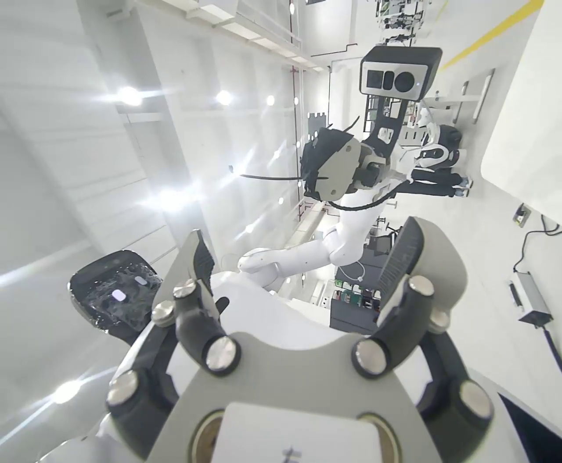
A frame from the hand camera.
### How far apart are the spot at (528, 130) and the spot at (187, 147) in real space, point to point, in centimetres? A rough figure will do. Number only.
424

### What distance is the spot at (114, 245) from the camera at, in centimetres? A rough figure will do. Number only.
290

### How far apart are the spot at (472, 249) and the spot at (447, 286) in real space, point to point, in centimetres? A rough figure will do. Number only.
244

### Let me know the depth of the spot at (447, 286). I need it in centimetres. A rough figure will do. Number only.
8

